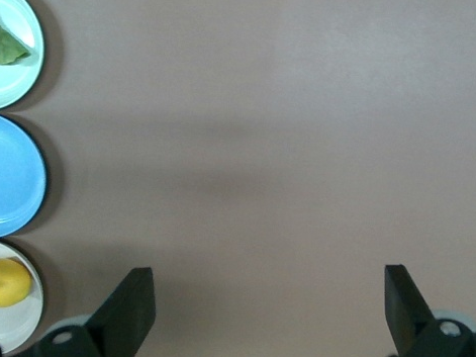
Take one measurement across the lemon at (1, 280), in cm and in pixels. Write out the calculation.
Physical size ~ 7.0 cm
Endpoints: (1, 259), (1, 306)
Size in the image = 306 - 259 = 47 px
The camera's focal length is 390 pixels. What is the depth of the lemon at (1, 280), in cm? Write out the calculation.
Distance = focal length * physical size / size in the image = 390 * 7.0 / 47 = 58.1 cm
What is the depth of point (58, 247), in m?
0.62
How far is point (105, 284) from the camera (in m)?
0.63
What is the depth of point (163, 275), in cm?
62.8
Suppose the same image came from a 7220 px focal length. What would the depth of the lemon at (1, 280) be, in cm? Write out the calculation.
Distance = focal length * physical size / size in the image = 7220 * 7.0 / 47 = 1075.3 cm
